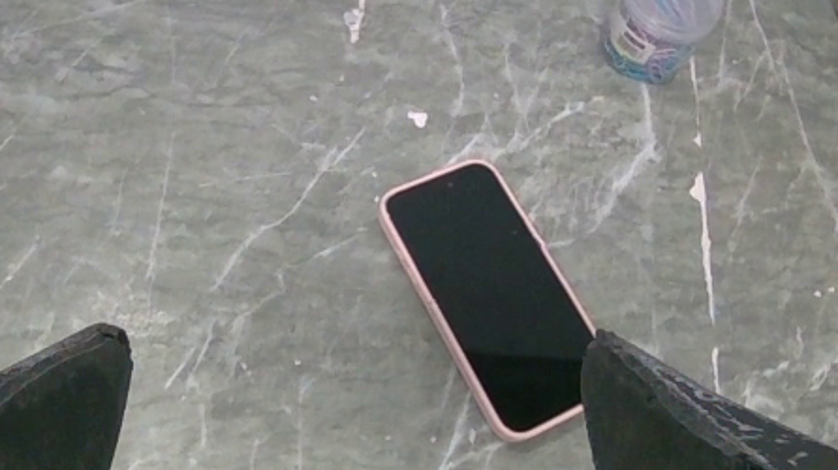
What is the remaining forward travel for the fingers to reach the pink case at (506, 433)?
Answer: 10.3 cm
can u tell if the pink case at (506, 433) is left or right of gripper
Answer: right
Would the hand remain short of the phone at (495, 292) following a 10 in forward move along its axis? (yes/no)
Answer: no
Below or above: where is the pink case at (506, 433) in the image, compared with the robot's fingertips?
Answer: below
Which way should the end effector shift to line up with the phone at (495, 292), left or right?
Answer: right
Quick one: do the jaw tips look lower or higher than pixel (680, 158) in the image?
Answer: lower
